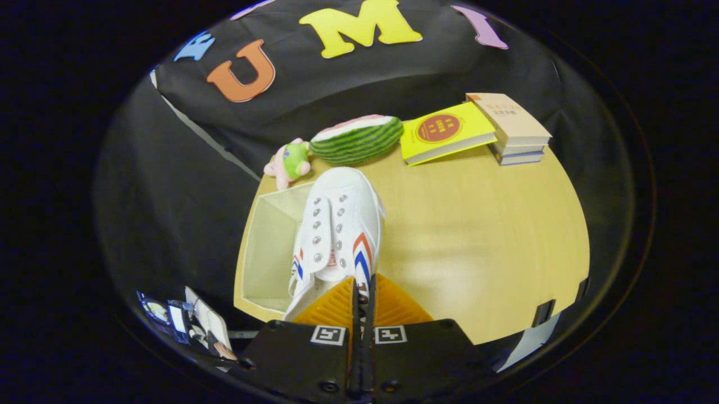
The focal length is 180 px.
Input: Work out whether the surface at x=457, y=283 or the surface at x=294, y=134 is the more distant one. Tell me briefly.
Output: Farther: the surface at x=294, y=134
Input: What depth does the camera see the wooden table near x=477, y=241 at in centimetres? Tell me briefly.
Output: Its depth is about 17.1 cm.
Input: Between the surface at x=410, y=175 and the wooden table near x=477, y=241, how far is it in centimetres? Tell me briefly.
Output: That's roughly 13.4 cm.
